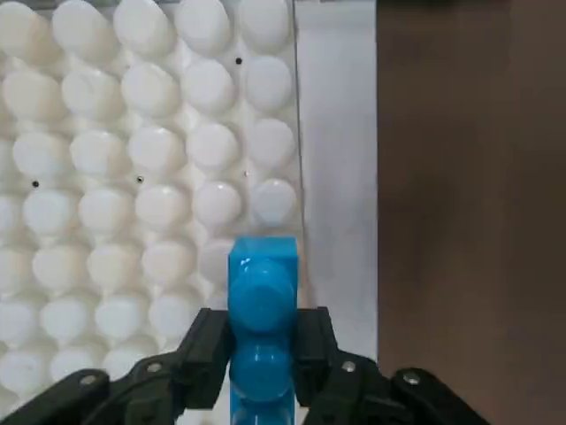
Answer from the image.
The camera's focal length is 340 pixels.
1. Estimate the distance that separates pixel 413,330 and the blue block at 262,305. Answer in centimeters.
about 15.2cm
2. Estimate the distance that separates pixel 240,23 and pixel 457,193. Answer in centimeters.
about 16.1cm
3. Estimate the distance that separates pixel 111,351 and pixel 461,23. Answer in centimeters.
about 28.4cm
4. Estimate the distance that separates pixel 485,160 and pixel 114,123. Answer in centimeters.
about 22.1cm
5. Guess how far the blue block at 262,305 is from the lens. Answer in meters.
about 0.118m
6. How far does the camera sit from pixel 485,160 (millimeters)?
about 211mm
